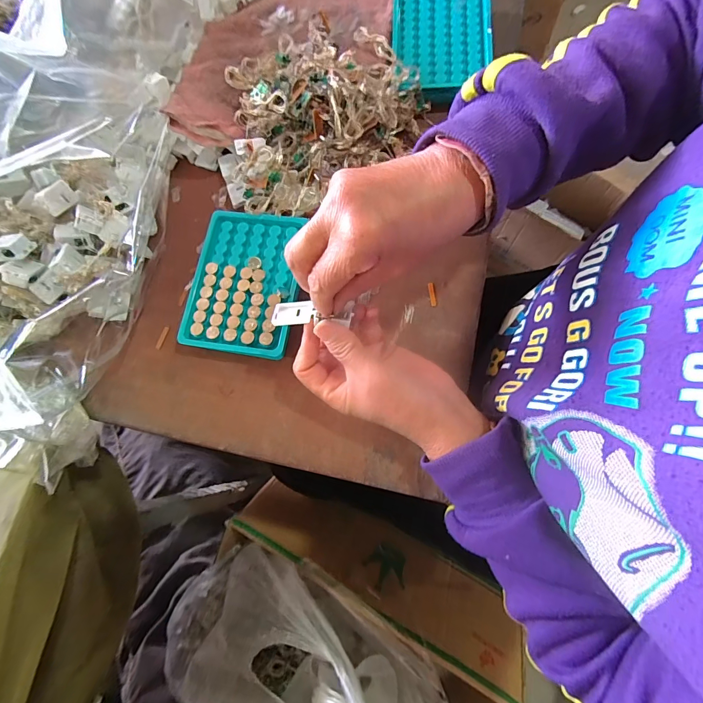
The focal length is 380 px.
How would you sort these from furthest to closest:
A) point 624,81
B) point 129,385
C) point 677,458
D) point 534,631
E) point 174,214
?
point 174,214, point 129,385, point 534,631, point 624,81, point 677,458

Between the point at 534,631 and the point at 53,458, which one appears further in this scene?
the point at 53,458

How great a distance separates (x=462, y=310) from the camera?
1.083 ft

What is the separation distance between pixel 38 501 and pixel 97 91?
0.34m

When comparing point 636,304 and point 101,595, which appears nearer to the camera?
point 636,304

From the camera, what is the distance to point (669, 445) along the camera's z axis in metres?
0.16

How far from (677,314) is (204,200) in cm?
39.4

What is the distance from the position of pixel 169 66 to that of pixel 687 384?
52.6cm

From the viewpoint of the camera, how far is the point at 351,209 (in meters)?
0.19

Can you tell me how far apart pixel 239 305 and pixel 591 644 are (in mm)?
338

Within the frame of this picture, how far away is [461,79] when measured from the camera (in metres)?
0.37

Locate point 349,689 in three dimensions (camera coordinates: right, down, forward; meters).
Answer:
(-0.002, 0.280, 0.315)

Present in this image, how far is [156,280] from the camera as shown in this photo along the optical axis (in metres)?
0.37

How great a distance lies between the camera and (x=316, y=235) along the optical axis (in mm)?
213

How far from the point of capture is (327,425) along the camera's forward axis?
315 millimetres

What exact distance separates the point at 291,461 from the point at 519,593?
18.5 centimetres

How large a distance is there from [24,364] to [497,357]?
0.43 meters

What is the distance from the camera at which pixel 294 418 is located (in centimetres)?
32.0

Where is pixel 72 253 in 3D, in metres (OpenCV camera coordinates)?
(-0.232, -0.082, 0.316)

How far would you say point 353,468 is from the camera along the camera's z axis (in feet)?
1.01

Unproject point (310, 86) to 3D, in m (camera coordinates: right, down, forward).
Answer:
(-0.035, -0.228, 0.329)

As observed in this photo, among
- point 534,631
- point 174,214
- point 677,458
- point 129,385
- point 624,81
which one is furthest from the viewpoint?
point 174,214

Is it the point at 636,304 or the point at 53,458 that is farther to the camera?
the point at 53,458
